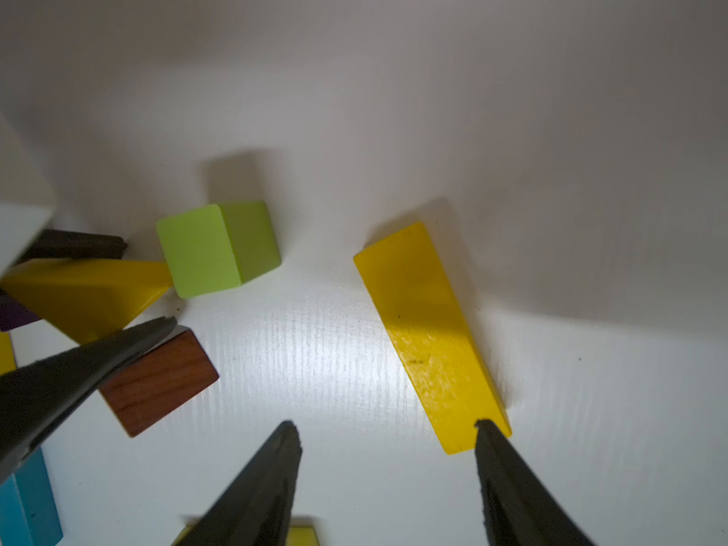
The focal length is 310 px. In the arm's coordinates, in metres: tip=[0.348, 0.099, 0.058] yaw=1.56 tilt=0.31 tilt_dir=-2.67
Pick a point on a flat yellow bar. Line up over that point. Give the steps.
Flat yellow bar: pixel (430, 337)
Going straight down, the gripper lands at: (399, 357)
Gap right in the image ≈ 0.014 m
Gap up in the image ≈ 0.018 m
Image right, in the arm's axes = (cos(yaw), sin(yaw)) = (cos(1.56), sin(1.56)) = (0.011, 1.000)
Image up, in the arm's axes = (-sin(yaw), cos(yaw)) = (-1.000, 0.011)
Move = gap right × image right + gap up × image up = 0.014 × (0.011, 1.000) + 0.018 × (-1.000, 0.011) = (-0.018, 0.014) m
New position = tip + move = (0.348, 0.099) + (-0.018, 0.014) = (0.330, 0.113) m
Length of the move = √((-0.018)² + 0.014²) = 0.023 m
Lined up already (within 0.02 m)? 0.023 ≥ 0.02, so no
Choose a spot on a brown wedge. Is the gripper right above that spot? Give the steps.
Brown wedge: pixel (161, 380)
Going straight down, the gripper lands at: (399, 357)
Gap right in the image ≈ -0.115 m
Gap up in the image ≈ -0.013 m
Image right, in the arm's axes = (cos(yaw), sin(yaw)) = (cos(1.56), sin(1.56)) = (0.011, 1.000)
Image up, in the arm's axes = (-sin(yaw), cos(yaw)) = (-1.000, 0.011)
Move = gap right × image right + gap up × image up = -0.115 × (0.011, 1.000) + (-0.013) × (-1.000, 0.011) = (0.012, -0.115) m
New position = tip + move = (0.348, 0.099) + (0.012, -0.115) = (0.360, -0.016) m
Length of the move = √(0.012² + (-0.115)²) = 0.116 m
Lined up (within 0.02 m)? 0.116 ≥ 0.02, so no
